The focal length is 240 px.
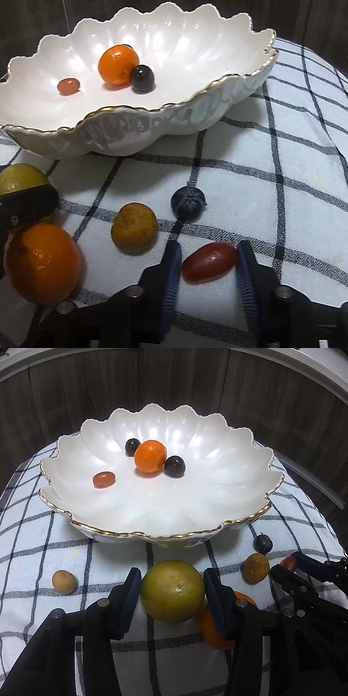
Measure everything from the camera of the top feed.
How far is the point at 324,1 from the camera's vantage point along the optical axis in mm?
314

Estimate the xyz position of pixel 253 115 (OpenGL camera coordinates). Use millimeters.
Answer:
(71, 54, -200)

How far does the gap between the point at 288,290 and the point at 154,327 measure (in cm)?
5.0

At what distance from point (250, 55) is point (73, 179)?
0.19 meters

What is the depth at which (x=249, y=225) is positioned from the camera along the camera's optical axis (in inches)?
5.19

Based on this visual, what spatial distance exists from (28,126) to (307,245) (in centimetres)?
24.1

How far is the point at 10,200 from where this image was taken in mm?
96

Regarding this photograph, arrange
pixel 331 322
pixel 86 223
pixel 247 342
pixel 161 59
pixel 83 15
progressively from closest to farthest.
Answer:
pixel 331 322
pixel 247 342
pixel 86 223
pixel 161 59
pixel 83 15

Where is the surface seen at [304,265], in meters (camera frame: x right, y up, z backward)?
(0.072, -0.051, -0.110)

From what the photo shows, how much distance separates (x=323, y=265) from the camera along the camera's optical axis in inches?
4.21

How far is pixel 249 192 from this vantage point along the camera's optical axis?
14.8 centimetres

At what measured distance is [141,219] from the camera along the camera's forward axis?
122 millimetres

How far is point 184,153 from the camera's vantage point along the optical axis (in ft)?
0.58

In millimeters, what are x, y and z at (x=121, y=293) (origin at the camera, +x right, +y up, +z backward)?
(-21, -44, -78)

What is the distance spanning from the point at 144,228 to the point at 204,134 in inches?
3.93

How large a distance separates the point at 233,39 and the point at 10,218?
26.1 centimetres

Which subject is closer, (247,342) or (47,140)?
(247,342)

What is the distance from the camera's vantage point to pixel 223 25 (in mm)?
238

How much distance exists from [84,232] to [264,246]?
11.1 cm

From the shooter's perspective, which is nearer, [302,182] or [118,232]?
[118,232]

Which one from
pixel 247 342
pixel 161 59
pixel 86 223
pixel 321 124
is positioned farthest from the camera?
pixel 161 59

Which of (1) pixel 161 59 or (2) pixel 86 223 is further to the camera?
(1) pixel 161 59

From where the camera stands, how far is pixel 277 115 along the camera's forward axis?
0.647ft
